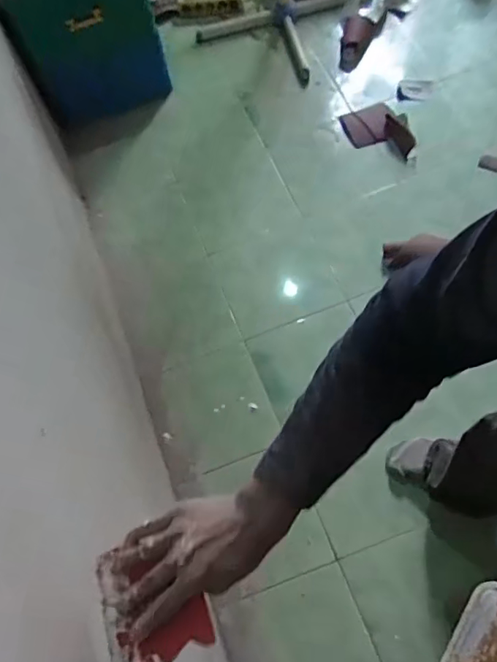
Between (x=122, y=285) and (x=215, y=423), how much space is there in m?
0.428

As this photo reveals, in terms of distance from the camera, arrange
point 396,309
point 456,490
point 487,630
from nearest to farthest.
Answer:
point 396,309 → point 487,630 → point 456,490

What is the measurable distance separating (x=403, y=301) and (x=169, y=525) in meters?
0.287

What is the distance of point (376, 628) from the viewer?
1.124 metres

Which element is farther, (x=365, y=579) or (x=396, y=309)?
(x=365, y=579)

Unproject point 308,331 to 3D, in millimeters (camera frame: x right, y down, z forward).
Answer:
(159, 4, 1463)

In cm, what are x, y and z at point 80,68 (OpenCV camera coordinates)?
(-49.0, -76.0, 163.4)

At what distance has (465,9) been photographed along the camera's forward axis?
195.3 cm

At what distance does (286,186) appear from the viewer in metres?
1.639

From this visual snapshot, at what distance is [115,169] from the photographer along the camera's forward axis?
1.696 metres

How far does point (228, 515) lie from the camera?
0.498 meters

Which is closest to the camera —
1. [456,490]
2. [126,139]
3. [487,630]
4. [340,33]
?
[487,630]

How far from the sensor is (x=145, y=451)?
51.47 inches

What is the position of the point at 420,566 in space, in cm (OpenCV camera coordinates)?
(37.2, 51.2, 116.8)

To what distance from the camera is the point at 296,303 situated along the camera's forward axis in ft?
4.868

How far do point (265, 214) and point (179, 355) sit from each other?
507 millimetres

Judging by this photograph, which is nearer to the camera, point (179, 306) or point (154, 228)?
point (179, 306)

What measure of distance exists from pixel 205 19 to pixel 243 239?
905mm

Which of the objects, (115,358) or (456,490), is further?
(115,358)

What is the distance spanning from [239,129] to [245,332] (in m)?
0.724

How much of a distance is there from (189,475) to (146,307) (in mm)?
448

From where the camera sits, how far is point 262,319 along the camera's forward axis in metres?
1.477

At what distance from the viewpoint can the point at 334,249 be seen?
1.592 meters
